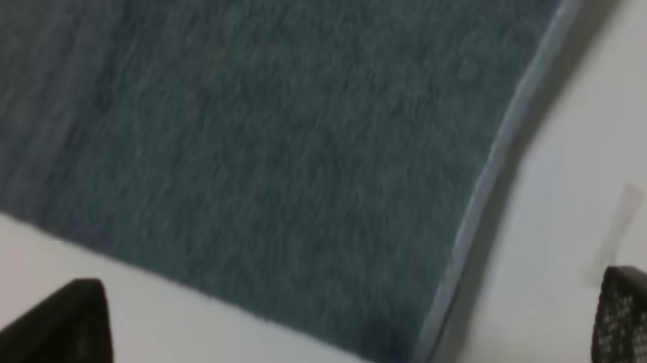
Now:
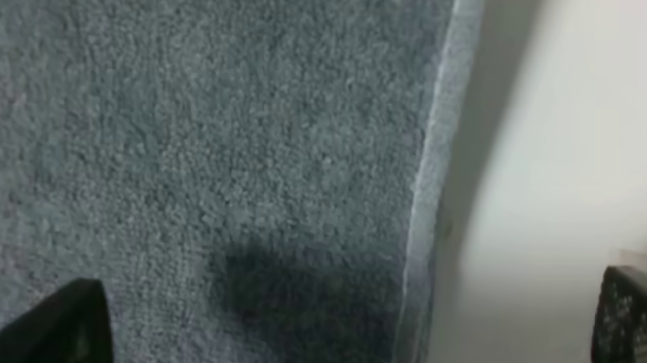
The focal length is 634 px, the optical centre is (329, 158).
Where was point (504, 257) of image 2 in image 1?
[548, 165]
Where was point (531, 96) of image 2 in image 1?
[590, 65]
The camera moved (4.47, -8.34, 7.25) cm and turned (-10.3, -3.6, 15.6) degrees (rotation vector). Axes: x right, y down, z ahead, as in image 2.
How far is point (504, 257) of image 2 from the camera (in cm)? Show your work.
Match in image 1: (548, 165)
Lens distortion: small
Without the rotation = (548, 165) rotated by (10.3, 3.6, -15.6) degrees = (577, -18)
Disparity in y = -18 - 257 = -275 px
Pixels from centre = -18 - 158 = -176 px
Depth = (focal length * move down - pixels from centre * move ahead) / disparity = (634 * (-8.34) - (-176) * 7.25) / (-275) = (-5287.56 - (-1276)) / (-275) = -4011.56 / (-275) = 14.6 cm
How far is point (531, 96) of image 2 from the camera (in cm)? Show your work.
Match in image 1: (590, 65)
Lens distortion: small
Without the rotation = (590, 65) rotated by (10.3, 3.6, -15.6) degrees = (599, -139)
Disparity in y = -139 - 96 = -235 px
Pixels from centre = -139 - 158 = -297 px
Depth = (focal length * move down - pixels from centre * move ahead) / disparity = (634 * (-8.34) - (-297) * 7.25) / (-235) = (-5287.56 - (-2153.25)) / (-235) = -3134.31 / (-235) = 13.3 cm
